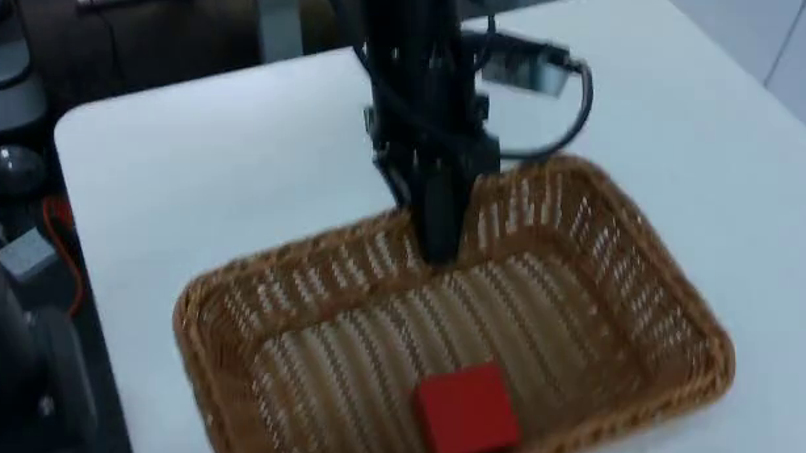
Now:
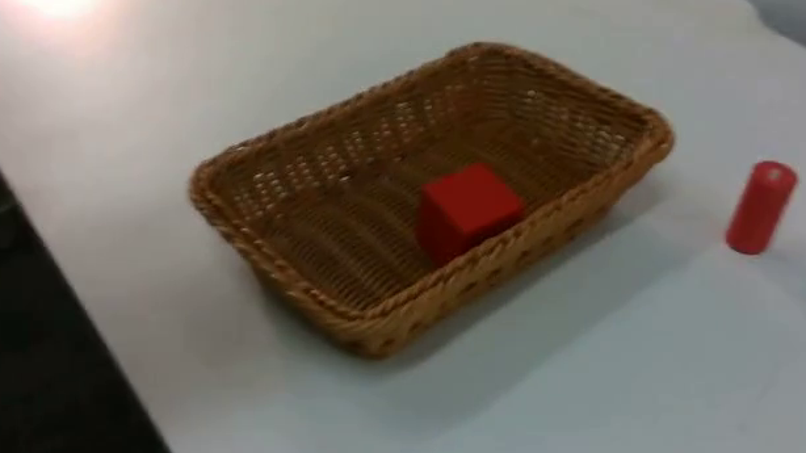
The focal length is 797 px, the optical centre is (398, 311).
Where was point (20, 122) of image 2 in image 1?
[143, 305]
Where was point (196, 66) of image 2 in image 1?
hidden
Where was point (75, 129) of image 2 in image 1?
hidden
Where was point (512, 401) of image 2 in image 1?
out of view
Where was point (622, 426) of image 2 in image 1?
out of view
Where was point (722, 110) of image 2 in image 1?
out of view
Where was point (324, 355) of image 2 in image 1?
out of view
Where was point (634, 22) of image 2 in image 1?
out of view
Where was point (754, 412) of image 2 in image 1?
out of view
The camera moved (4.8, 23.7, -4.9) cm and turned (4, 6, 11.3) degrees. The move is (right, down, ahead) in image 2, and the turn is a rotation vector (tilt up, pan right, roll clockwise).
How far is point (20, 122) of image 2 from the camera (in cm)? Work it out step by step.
Match in image 1: (143, 305)
Lens distortion: small
Corrected for the turn = (143, 305) rotated by (-4, -6, -11.3) degrees = (56, 422)
Parallax in y = 422 - 122 = 300 px
Pixels from centre = 422 - 311 = 111 px
Depth = (focal length * move down - pixels from centre * move ahead) / parallax = (797 * 23.7 - 111 * (-4.9)) / 300 = (18888.9 - (-543.9)) / 300 = 19432.8 / 300 = 64.8 cm
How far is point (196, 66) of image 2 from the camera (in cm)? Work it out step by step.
Match in image 1: hidden, so can't triangulate
Depth: about 71.8 cm
